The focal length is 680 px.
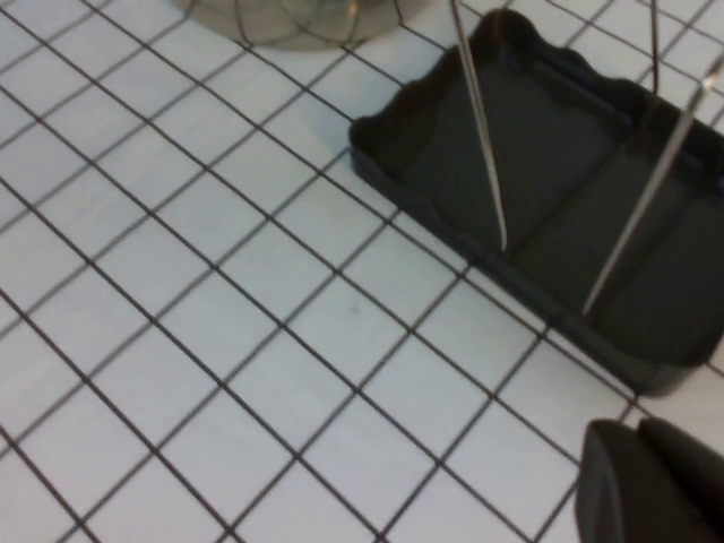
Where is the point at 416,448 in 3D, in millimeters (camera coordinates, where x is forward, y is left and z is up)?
(307, -25, -72)

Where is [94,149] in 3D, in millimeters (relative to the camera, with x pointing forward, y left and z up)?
(387, 148, 76)

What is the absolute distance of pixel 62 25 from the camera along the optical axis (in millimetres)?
433

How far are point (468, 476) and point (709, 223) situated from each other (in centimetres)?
19.1

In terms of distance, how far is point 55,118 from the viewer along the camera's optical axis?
39.7 cm

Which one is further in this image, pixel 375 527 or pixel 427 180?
pixel 427 180

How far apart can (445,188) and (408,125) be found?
47 millimetres

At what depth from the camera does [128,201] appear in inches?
14.58

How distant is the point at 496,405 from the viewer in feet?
1.037

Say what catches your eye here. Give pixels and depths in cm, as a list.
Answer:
- tray (454, 157): 38.3 cm

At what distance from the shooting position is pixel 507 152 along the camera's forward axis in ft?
1.269

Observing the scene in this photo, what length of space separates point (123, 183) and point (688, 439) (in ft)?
1.094

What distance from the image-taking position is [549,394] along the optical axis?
0.319 meters

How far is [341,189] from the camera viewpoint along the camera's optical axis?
375mm

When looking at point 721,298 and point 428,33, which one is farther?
point 428,33

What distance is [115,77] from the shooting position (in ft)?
1.354
